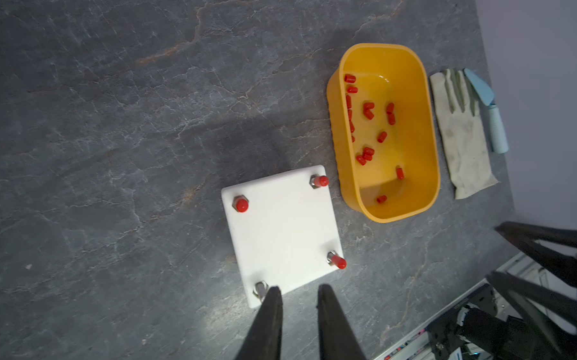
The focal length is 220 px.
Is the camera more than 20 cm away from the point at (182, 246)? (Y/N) Y.
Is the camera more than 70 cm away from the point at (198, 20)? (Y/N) N.
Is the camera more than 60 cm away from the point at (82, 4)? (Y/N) N.
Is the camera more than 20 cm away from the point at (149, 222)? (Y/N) Y.
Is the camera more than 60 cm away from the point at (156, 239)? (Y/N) N.
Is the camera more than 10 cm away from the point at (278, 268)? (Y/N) Y.
